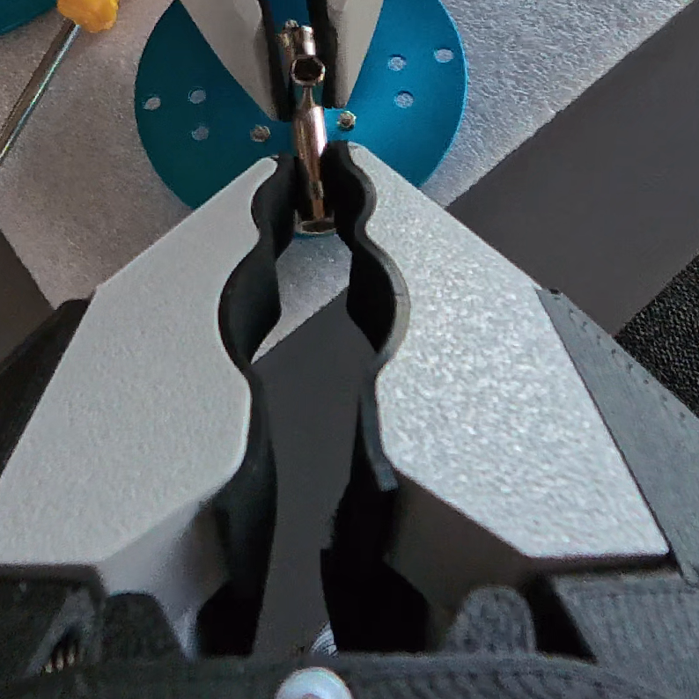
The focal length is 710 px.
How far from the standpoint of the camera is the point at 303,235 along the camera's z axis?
0.168 metres

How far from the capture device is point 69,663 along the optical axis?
0.066 metres

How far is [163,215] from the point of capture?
0.173 meters

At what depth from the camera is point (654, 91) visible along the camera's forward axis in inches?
6.71

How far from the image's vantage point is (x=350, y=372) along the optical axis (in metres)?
0.166

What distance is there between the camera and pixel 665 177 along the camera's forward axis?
168mm

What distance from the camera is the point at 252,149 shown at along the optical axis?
16.0 centimetres

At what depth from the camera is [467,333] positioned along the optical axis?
0.091 m

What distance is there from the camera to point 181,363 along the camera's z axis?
0.086 meters
